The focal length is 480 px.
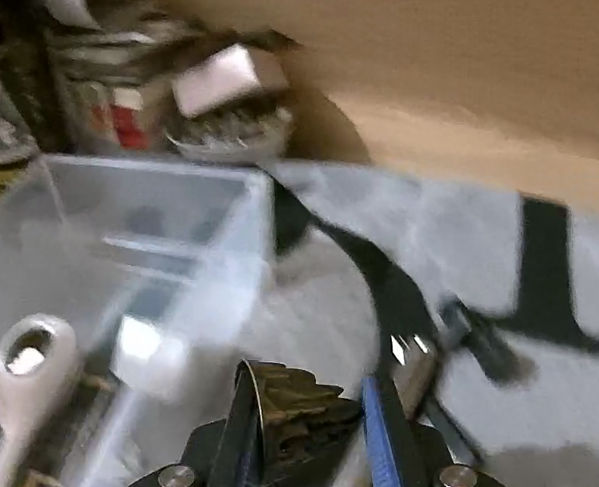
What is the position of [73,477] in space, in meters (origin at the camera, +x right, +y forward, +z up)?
(-0.105, 0.183, -0.105)

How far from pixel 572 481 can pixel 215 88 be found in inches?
14.13

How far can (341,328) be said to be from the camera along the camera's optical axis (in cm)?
27.0

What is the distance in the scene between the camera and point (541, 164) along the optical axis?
37.3 centimetres

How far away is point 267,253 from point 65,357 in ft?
0.435

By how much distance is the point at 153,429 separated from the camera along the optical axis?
218 millimetres

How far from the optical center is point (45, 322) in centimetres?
22.4

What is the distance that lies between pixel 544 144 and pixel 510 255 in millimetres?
123

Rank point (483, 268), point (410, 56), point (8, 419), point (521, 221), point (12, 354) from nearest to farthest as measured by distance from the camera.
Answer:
point (8, 419) → point (12, 354) → point (483, 268) → point (521, 221) → point (410, 56)

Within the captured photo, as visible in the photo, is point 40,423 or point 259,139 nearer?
point 40,423

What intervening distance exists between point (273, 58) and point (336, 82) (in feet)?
0.194

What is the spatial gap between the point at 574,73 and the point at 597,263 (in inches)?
5.98

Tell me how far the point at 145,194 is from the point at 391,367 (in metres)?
0.176

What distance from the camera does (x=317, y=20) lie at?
378mm

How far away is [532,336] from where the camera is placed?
257 millimetres

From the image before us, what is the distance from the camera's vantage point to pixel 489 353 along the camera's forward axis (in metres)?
0.235

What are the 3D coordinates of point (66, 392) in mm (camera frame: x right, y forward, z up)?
(-118, 214, -74)

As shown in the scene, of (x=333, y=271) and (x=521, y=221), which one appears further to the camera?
(x=521, y=221)

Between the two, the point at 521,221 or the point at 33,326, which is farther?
the point at 521,221

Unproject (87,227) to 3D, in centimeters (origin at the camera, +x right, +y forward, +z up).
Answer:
(-14.9, 31.4, 1.3)

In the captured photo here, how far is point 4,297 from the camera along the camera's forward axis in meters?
0.263

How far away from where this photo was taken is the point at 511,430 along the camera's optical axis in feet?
0.693

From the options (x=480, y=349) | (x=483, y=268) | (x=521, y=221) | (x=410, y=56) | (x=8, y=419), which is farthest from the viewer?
(x=410, y=56)
